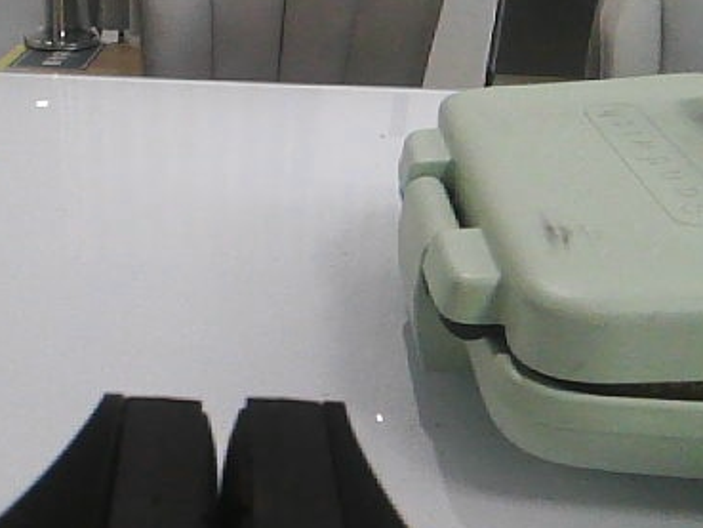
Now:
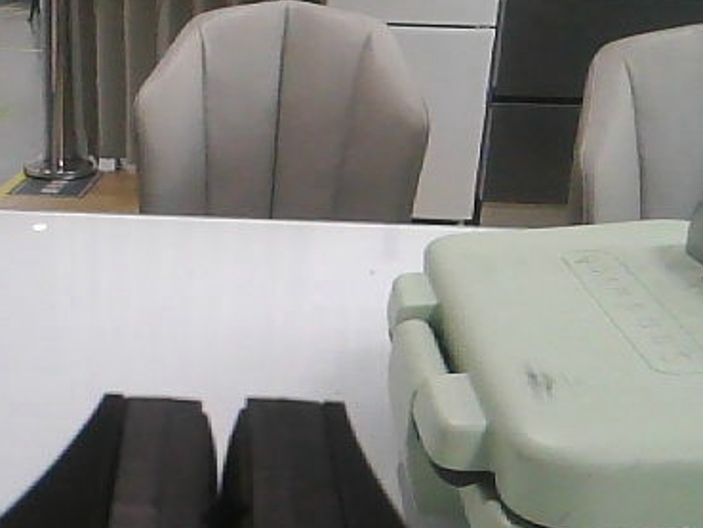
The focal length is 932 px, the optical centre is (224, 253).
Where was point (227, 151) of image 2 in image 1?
[233, 15]
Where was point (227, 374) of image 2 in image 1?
[232, 240]
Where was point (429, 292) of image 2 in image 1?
[443, 148]
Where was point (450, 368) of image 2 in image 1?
[462, 223]
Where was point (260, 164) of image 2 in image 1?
[267, 30]
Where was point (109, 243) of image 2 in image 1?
[112, 105]
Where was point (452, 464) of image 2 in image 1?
[462, 317]
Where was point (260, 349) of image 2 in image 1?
[266, 212]
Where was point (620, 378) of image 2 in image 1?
[641, 230]
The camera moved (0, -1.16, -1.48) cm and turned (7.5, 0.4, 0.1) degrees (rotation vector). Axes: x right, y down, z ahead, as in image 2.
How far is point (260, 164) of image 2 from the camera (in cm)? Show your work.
Same point in image 1: (267, 30)
Lens distortion: small
Corrected for the turn = (267, 30) rotated by (-7.5, -0.4, -0.1) degrees = (259, 156)
Shift in y = 156 − 164 = -8 px, too small to triangulate
Depth ≈ 166.5 cm
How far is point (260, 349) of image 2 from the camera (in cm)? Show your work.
Same point in image 1: (266, 212)
Lens distortion: small
Corrected for the turn = (266, 212) rotated by (-7.5, -0.4, -0.1) degrees = (260, 334)
Shift in y = 334 − 349 = -15 px
Pixels from centre = 334 − 253 = 81 px
Depth = (focal length × move down − pixels from centre × move ahead) ÷ shift = (932 × (-1.16) − 81 × (-1.48)) ÷ (-15) = (-1081.12 − (-119.88)) ÷ (-15) = -961.24 ÷ (-15) = 64.1 cm
